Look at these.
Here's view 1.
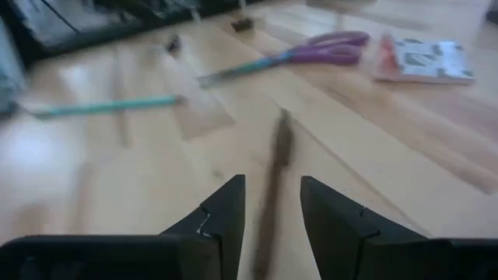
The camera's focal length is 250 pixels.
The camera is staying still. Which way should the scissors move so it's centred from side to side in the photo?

Left.

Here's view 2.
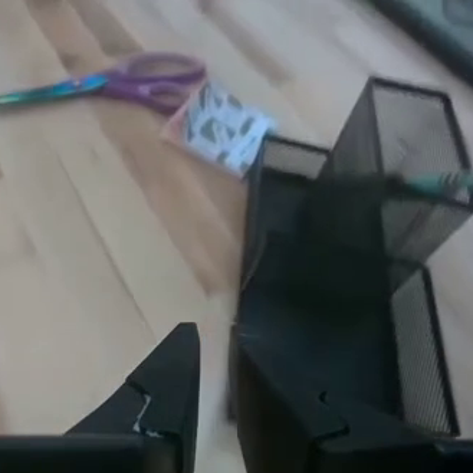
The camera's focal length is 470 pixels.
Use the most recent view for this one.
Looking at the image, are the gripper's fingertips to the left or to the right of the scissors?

Right.

